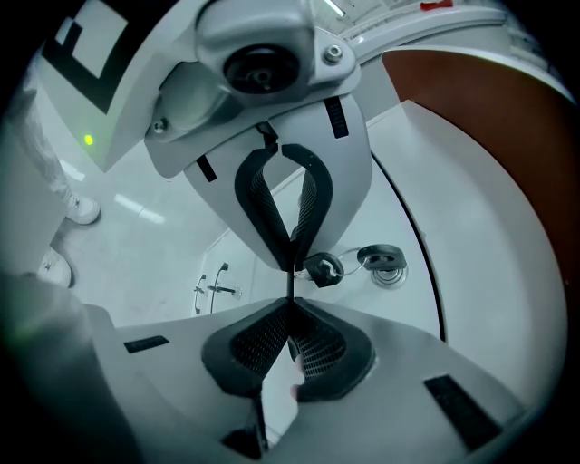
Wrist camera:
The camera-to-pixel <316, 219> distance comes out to 9.7 centimeters.
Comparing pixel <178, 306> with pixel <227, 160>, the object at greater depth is pixel <178, 306>.
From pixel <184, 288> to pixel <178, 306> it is 7.2 centimeters.
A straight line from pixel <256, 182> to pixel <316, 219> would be 5.1 centimeters long.
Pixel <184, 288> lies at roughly 42.8 centimeters from the camera.
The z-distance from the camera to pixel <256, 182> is 9.2 centimeters.
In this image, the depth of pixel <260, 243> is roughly 11.1 centimeters.
